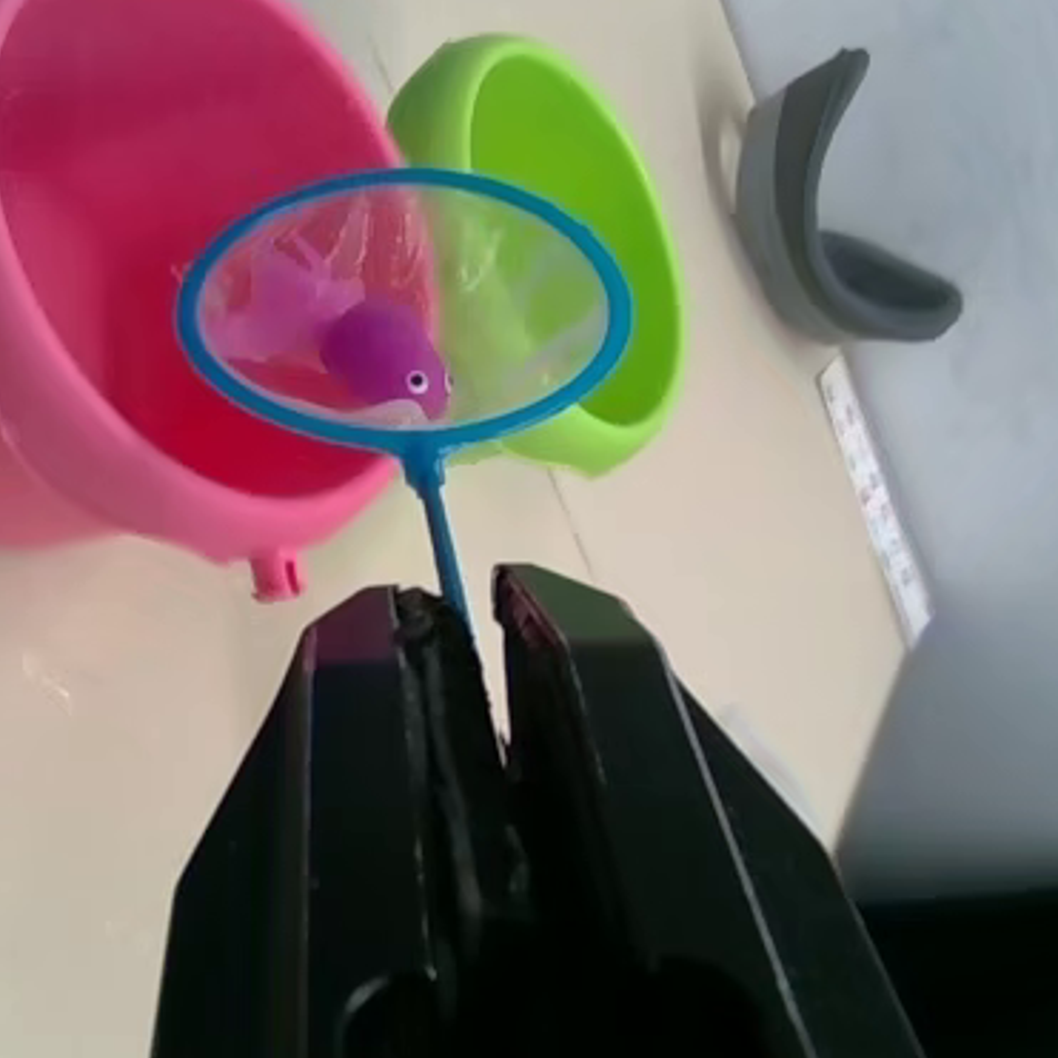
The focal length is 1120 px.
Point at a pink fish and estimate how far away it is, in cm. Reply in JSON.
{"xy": [386, 355], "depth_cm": 18.2}
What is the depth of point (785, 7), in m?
0.68
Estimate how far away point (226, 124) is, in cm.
23.6
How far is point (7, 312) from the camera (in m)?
0.17
